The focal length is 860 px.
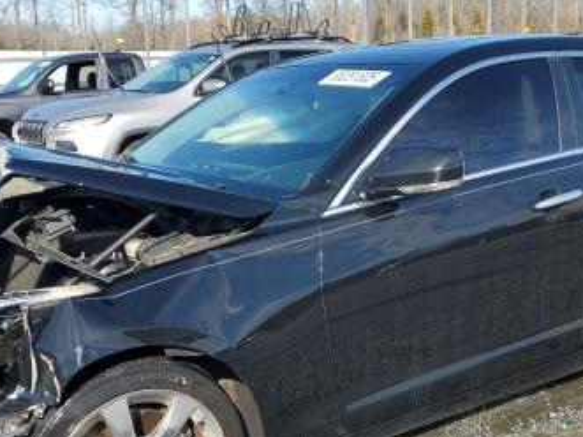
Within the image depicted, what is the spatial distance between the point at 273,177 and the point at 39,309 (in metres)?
1.07

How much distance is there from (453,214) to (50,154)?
1.56 meters

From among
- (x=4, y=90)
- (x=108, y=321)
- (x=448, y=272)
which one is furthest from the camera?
(x=4, y=90)

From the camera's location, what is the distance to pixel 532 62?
3.91 metres

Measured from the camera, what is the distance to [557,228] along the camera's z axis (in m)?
3.71

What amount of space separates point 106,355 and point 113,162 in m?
0.96

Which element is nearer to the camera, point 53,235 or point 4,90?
point 53,235

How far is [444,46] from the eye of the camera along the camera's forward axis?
3.96 meters

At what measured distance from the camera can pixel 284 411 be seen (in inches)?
123

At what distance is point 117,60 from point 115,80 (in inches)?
34.2

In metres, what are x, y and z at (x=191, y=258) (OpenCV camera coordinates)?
(-0.35, 0.14, 3.03)

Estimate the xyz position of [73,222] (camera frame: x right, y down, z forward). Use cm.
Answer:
(-85, 2, 341)

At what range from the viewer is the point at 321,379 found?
10.4ft

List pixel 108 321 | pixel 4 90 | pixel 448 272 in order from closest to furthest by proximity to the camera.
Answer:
1. pixel 108 321
2. pixel 448 272
3. pixel 4 90

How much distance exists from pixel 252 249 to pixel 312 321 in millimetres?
346

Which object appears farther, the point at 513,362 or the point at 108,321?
the point at 513,362

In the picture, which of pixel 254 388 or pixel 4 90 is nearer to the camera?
pixel 254 388

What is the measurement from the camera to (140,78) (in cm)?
1167

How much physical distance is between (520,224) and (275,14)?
29.4 metres

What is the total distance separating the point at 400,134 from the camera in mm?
3448

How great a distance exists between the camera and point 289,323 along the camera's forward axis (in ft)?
10.2

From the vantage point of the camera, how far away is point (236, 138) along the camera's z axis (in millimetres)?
4008

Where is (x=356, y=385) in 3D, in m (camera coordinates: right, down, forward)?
(0.25, 0.64, 3.27)
